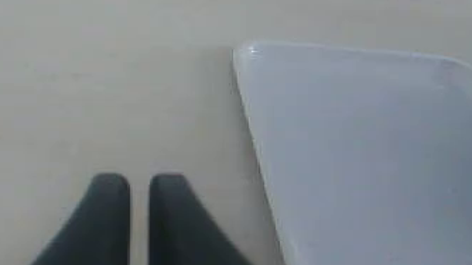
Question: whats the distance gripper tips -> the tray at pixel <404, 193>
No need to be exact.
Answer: 33 centimetres.

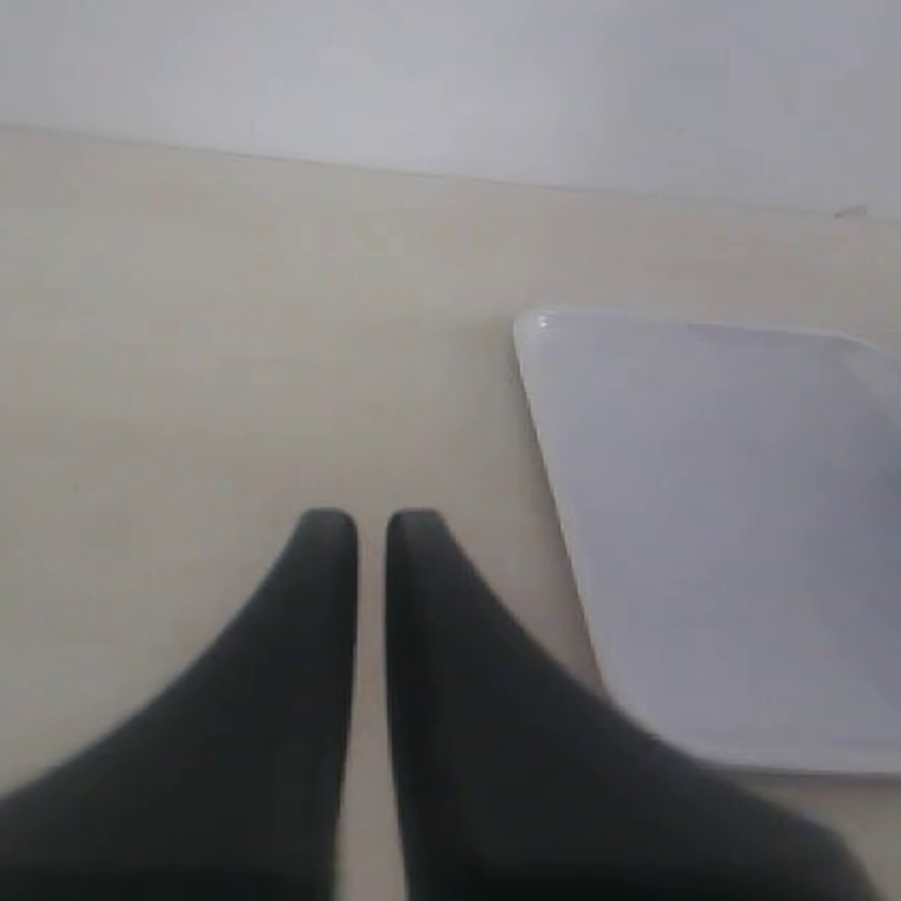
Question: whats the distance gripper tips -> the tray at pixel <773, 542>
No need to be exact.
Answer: 33 centimetres.

